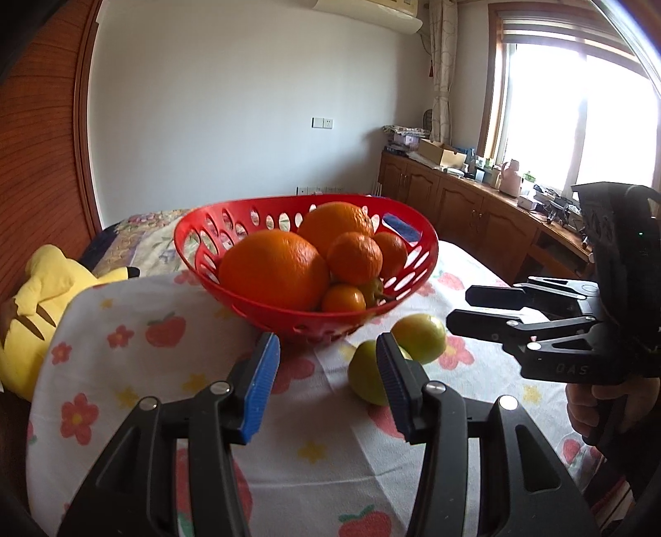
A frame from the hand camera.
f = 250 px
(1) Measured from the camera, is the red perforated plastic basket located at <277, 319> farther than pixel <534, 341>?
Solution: yes
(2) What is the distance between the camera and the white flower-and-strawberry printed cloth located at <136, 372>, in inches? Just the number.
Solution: 6.8
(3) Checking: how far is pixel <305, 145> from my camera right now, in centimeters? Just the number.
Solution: 184.1
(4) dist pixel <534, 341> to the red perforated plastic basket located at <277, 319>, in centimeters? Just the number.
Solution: 15.3
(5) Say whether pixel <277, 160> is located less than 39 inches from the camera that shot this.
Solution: no
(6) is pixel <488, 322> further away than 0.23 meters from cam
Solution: no
